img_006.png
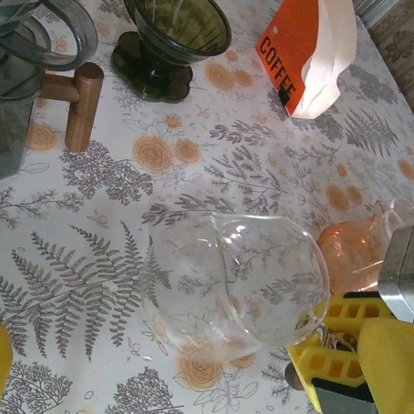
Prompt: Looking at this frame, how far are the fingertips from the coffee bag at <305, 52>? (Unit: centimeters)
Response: Approximately 44.0 cm

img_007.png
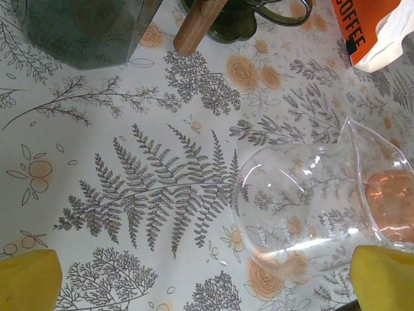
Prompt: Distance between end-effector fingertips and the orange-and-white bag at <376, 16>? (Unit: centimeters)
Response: Approximately 44.9 cm

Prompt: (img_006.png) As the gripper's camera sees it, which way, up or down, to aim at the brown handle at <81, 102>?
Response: Up

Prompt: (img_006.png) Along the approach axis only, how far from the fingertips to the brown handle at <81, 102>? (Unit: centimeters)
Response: Approximately 18.4 cm

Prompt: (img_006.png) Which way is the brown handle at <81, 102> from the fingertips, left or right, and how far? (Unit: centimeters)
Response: 7.0 cm to the left

